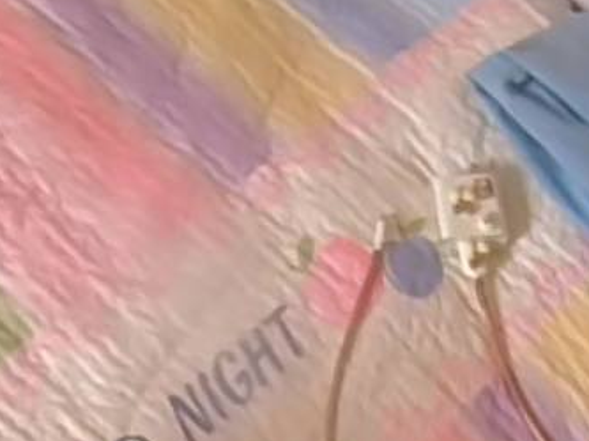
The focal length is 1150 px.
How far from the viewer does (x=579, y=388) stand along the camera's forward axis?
89.4 centimetres

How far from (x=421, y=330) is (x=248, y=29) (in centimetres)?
33.6

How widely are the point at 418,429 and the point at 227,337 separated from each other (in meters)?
0.16

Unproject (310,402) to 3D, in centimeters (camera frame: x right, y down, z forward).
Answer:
(1.2, 13.8, 88.0)

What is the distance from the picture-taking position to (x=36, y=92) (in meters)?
1.03

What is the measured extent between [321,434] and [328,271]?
138mm

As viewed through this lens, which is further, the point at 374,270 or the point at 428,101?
the point at 428,101

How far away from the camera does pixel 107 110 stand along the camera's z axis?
101.9 centimetres

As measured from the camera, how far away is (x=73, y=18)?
3.492 feet

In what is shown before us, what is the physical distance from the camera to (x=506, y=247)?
3.144 feet

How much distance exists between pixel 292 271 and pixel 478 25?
1.022 feet

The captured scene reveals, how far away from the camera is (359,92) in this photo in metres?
1.04

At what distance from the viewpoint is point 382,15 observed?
1.08m

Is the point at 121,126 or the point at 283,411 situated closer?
the point at 283,411

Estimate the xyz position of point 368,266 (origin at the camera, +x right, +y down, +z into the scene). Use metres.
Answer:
(0.060, 0.037, 0.937)

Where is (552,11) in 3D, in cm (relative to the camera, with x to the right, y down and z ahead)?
(25.0, -20.2, 110.0)

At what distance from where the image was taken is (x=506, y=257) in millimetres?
952

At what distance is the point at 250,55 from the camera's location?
41.40 inches

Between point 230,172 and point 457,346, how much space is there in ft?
0.80

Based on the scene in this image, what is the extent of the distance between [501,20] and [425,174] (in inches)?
7.29
